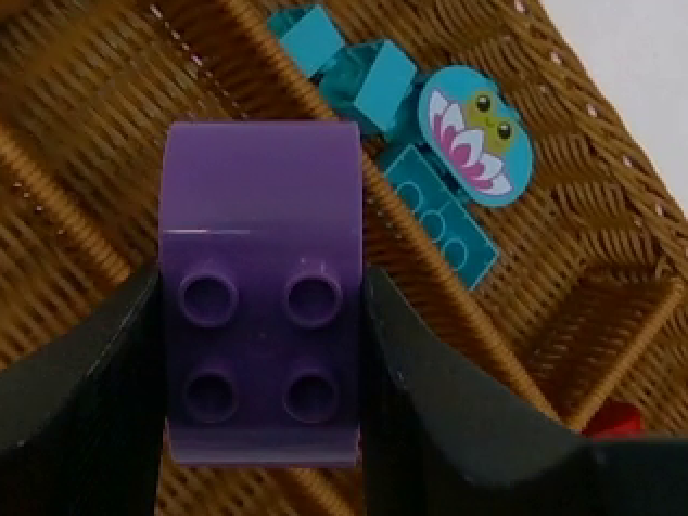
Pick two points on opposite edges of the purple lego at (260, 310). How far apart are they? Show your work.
Actual span ≈ 5.6 cm
Edges: (260, 122), (260, 467)
Span in pixels = 467 - 122 = 345 px
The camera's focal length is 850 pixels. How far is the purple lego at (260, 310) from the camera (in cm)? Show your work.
Distance = focal length * actual span / span in pixels = 850 * 5.6 / 345 = 13.8 cm
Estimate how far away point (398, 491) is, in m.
0.082
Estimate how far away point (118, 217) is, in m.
0.307
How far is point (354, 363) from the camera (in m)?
0.133
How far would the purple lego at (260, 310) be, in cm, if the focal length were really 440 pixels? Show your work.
Distance = focal length * actual span / span in pixels = 440 * 5.6 / 345 = 7.1 cm
